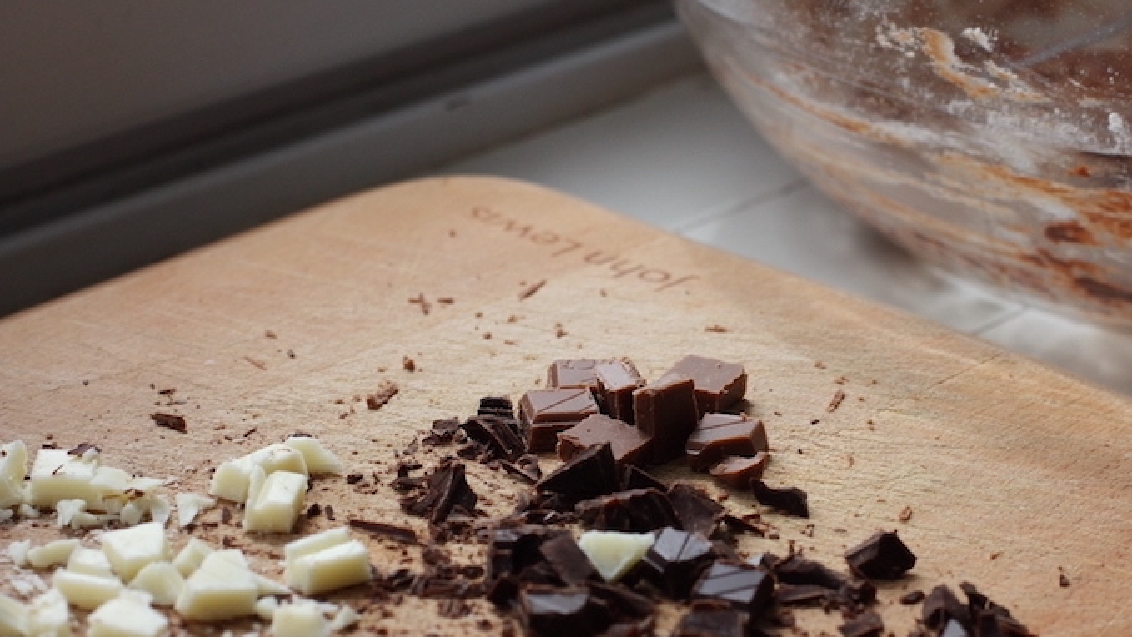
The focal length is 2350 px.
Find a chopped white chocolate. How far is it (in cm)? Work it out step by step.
Position in the image: (247, 462)
Endpoints: (209, 489), (300, 452)
Apparent span = √((300 − 209)² + (489 − 452)²) = 98 px
True span ≈ 2.1 cm
Distance = focal length × true span / apparent span = 2350 × 2.1 / 98 = 50.4 cm
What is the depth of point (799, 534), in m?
0.49
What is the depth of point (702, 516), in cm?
48.7
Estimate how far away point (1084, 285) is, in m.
0.57
